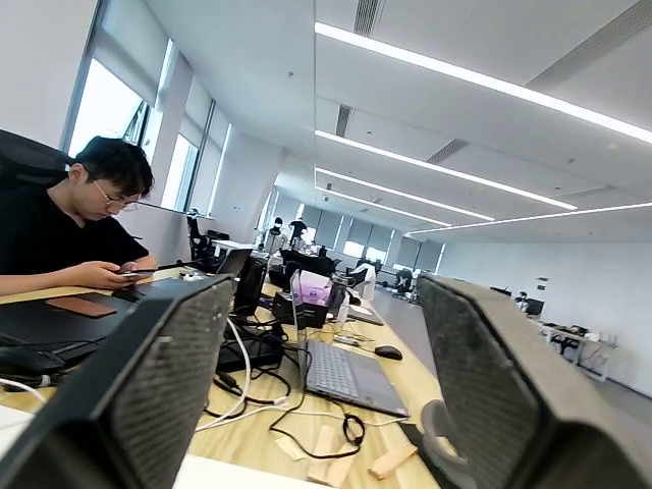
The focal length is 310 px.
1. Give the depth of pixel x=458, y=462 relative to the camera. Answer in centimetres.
Depth: 48.5 centimetres.
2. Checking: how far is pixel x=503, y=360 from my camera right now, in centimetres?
Around 6.0 centimetres.
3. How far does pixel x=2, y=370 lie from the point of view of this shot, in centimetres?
I'd estimate 45.1 centimetres.
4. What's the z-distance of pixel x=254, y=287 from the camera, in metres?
Approximately 1.147 metres.
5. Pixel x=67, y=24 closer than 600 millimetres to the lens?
No.
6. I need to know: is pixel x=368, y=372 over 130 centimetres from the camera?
No.
